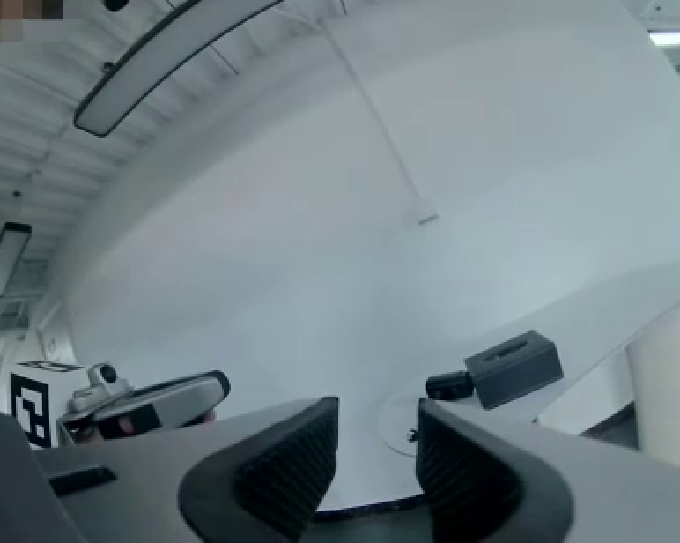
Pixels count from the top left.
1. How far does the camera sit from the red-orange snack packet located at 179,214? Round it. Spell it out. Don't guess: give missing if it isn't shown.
missing
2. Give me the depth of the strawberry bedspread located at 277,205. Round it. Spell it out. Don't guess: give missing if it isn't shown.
missing
3. Where in the image can you see a black box? Don't guess: give missing if it isn't shown.
515,364
4. How distant is pixel 473,230 from pixel 206,390? Roughly is fine. Spell it out.
one thousand fifty-six millimetres
5. distance camera pixel 344,335
Roughly is fine. Spell it out.
one thousand one hundred thirty-three millimetres
